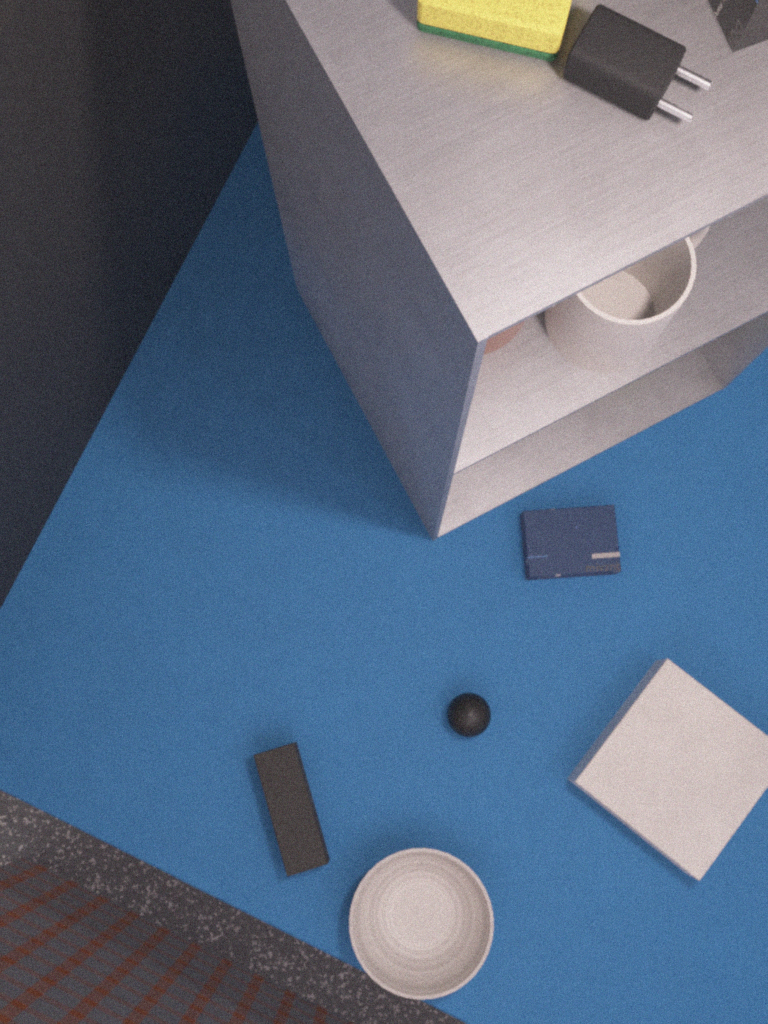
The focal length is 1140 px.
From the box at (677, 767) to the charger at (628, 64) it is 713 mm.
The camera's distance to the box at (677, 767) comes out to 1059 mm.
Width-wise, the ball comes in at 41 mm.
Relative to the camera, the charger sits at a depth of 525 mm.
